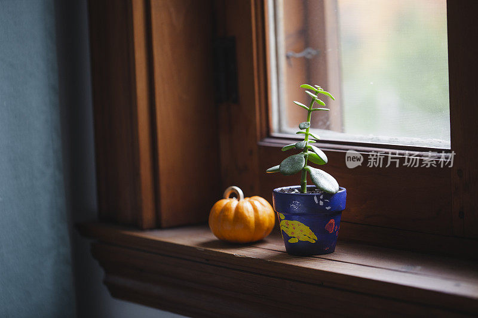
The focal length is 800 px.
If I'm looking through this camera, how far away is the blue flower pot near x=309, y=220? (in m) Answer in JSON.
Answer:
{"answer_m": 0.957}
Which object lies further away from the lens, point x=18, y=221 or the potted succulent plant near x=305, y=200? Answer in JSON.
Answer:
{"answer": "point x=18, y=221"}
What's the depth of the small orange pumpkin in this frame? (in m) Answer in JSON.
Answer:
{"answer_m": 1.035}
